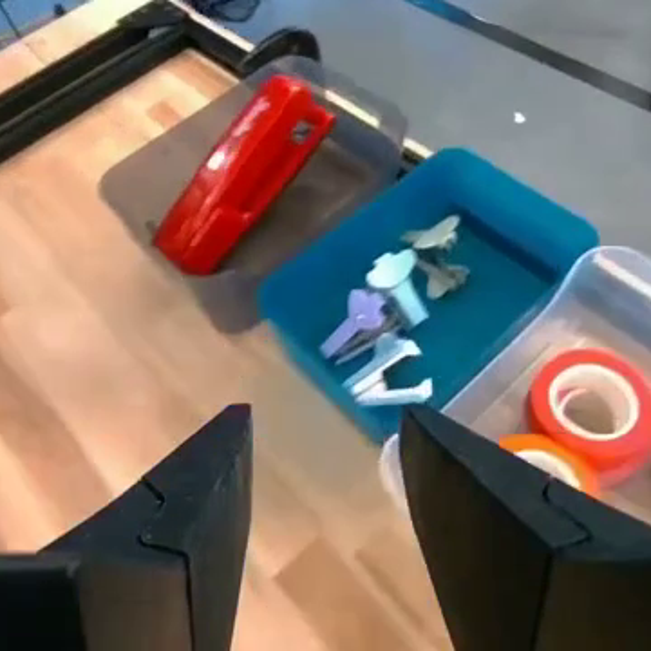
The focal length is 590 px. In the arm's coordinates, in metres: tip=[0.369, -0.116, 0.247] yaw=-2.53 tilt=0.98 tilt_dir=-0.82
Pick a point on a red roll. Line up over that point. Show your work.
Red roll: at (590, 395)
Going straight down, the gripper lands at: (391, 621)
Gap right in the picture ~ 0.122 m
Gap up in the picture ~ 0.105 m
Picture right, in the arm's axes = (cos(yaw), sin(yaw)) = (cos(-2.53), sin(-2.53)) = (-0.819, -0.574)
Picture up, in the arm's axes = (-sin(yaw), cos(yaw)) = (0.574, -0.819)
Move = gap right * picture right + gap up * picture up = 0.122 * (-0.819, -0.574) + 0.105 * (0.574, -0.819) = (-0.040, -0.156) m
Target = tip + move = (0.369, -0.116) + (-0.040, -0.156) = (0.329, -0.272) m
Length of the move = sqrt((-0.040)**2 + (-0.156)**2) = 0.161 m
Lined up before the move (within 0.02 m)? 0.161 >= 0.02, so no
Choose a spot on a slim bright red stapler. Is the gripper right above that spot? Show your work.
Slim bright red stapler: at (281, 125)
Going straight down, the gripper lands at: (391, 621)
Gap right in the picture ~ -0.044 m
Gap up in the picture ~ 0.314 m
Picture right, in the arm's axes = (cos(yaw), sin(yaw)) = (cos(-2.53), sin(-2.53)) = (-0.819, -0.574)
Picture up, in the arm's axes = (-sin(yaw), cos(yaw)) = (0.574, -0.819)
Move = gap right * picture right + gap up * picture up = -0.044 * (-0.819, -0.574) + 0.314 * (0.574, -0.819) = (0.216, -0.232) m
Target = tip + move = (0.369, -0.116) + (0.216, -0.232) = (0.585, -0.348) m
Length of the move = sqrt(0.216**2 + (-0.232)**2) = 0.317 m
Lined up (within 0.02 m)? 0.317 >= 0.02, so no
